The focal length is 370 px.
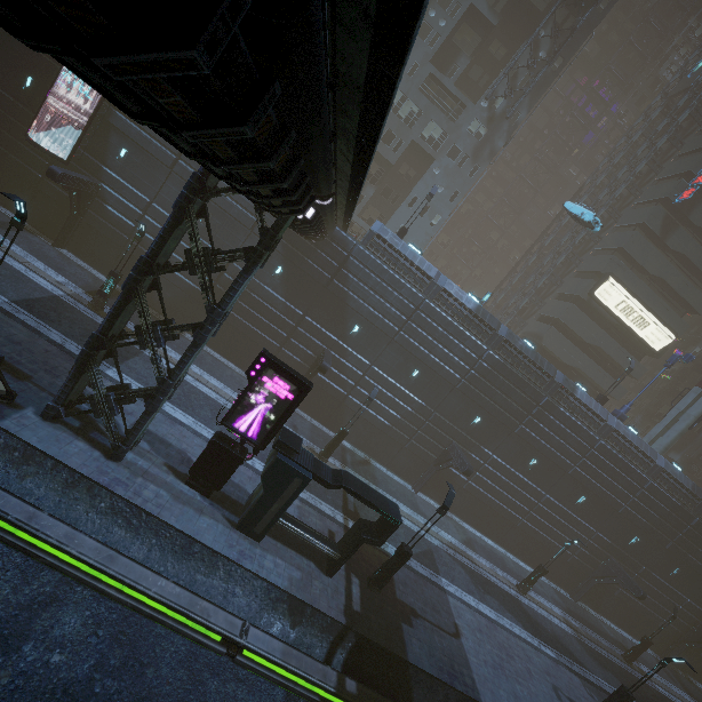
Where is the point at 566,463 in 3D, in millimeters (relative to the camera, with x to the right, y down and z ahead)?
(16994, 8876, 28893)

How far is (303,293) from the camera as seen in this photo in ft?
82.6

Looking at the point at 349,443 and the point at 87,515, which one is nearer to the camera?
the point at 87,515

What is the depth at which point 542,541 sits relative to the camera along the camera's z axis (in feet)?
100

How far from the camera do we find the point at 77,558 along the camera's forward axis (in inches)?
396

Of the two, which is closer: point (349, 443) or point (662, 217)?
point (349, 443)

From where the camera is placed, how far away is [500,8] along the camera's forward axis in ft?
110

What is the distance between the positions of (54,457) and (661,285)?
51309 mm

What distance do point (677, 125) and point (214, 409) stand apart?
52.2m

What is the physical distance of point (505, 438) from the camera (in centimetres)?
2848

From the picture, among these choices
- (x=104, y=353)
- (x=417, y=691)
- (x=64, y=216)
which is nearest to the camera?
(x=104, y=353)

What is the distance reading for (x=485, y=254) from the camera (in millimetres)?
62325

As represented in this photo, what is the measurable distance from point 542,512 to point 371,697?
23245 mm

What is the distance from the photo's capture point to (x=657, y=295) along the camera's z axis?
129ft

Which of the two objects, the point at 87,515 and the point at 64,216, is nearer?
the point at 87,515

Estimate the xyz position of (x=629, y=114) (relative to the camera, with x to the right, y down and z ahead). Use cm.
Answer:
(4488, -3809, 5888)

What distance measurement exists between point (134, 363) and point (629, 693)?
29.4 m

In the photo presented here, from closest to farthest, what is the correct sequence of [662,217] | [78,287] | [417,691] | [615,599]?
1. [417,691]
2. [78,287]
3. [615,599]
4. [662,217]

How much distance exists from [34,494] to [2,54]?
86.0ft

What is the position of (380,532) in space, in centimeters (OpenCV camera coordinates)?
(118, 735, 1487)

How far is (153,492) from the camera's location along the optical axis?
12851 millimetres

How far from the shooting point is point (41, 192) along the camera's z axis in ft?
75.7

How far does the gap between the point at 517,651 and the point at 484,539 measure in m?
10.5
